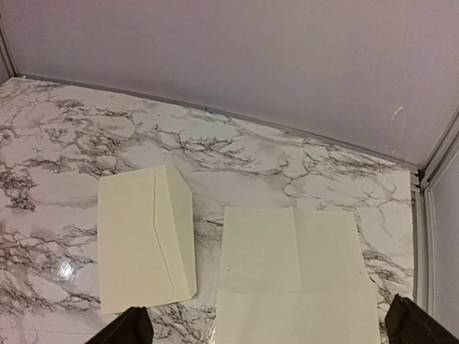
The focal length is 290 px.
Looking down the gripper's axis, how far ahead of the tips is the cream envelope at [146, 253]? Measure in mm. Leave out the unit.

200

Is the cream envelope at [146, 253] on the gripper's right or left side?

left

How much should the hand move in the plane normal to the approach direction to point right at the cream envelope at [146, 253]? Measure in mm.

144 left / 141 down

